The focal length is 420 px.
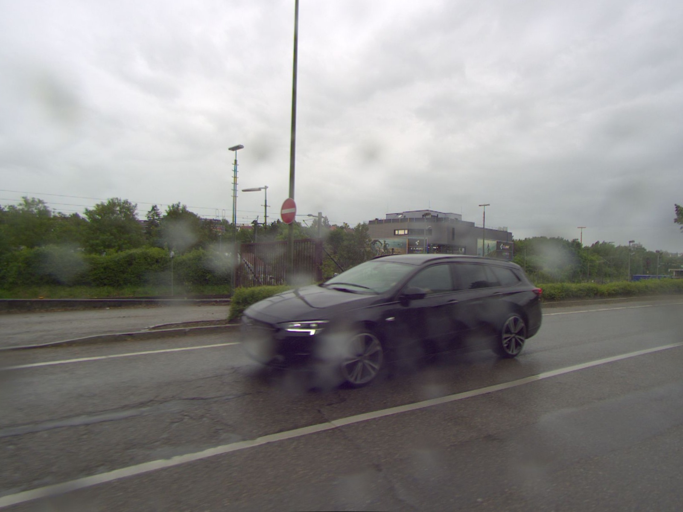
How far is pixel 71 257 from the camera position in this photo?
43.5m

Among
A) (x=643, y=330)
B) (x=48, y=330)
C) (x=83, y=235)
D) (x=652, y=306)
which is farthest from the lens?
(x=83, y=235)

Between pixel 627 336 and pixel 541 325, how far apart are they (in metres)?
2.29

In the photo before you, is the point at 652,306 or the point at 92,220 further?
the point at 92,220

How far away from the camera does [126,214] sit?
53076 mm

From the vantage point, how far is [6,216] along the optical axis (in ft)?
147

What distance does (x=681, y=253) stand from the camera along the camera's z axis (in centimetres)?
2623

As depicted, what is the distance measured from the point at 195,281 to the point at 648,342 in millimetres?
49079

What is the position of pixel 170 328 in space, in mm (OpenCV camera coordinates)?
(-2913, 1179, 7144)

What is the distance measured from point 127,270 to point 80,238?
814cm

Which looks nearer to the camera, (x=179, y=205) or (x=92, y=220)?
(x=92, y=220)

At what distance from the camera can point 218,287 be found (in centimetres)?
5152

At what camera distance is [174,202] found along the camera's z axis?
5692 centimetres

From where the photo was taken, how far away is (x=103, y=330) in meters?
7.58

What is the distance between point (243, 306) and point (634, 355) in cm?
675

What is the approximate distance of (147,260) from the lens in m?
47.1

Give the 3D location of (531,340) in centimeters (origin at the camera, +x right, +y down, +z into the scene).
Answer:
(302, 129, 665)

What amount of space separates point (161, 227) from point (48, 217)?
41.3 ft

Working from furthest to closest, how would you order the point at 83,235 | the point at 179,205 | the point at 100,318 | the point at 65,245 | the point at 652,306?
the point at 179,205
the point at 83,235
the point at 65,245
the point at 652,306
the point at 100,318

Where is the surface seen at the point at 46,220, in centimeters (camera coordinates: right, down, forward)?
(-3275, -380, 4695)

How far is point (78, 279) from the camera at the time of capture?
4362cm

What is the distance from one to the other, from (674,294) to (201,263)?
4533cm

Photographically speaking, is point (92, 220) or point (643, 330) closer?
point (643, 330)
